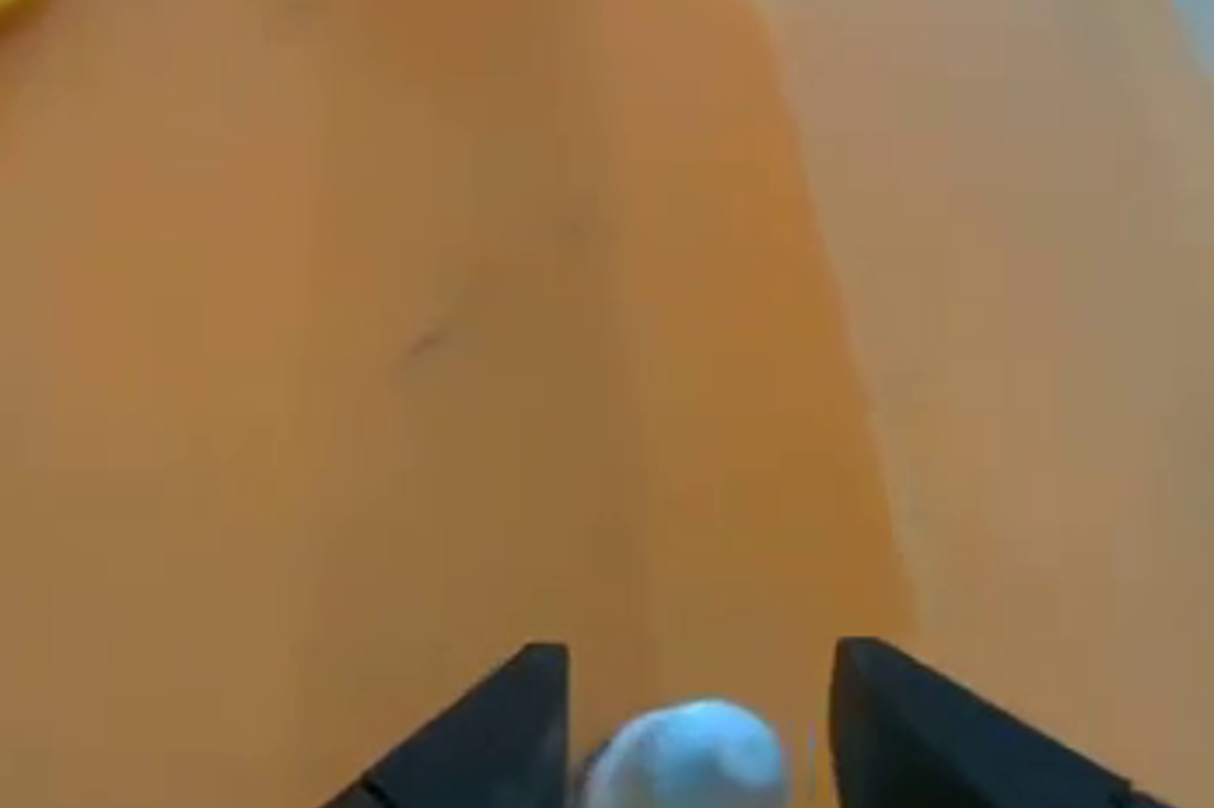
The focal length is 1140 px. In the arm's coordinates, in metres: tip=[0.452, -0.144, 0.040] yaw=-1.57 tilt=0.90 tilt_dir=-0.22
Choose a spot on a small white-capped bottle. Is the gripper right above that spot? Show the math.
Small white-capped bottle: at (669, 802)
Going straight down, the gripper lands at: (670, 694)
Gap right in the picture ≈ 0.000 m
Gap up in the picture ≈ -0.011 m
Picture right, in the arm's axes = (cos(yaw), sin(yaw)) = (cos(-1.57), sin(-1.57)) = (0.001, -1.000)
Picture up, in the arm's axes = (-sin(yaw), cos(yaw)) = (1.000, 0.001)
Move = gap right × picture right + gap up × picture up = 0.000 × (0.001, -1.000) + (-0.011) × (1.000, 0.001) = (-0.011, 0.000) m
Goal = tip + move = (0.452, -0.144) + (-0.011, 0.000) = (0.441, -0.144) m
Length of the move = √((-0.011)² + 0.000²) = 0.011 m
Lined up (within 0.02 m)? 0.011 < 0.02, so yes
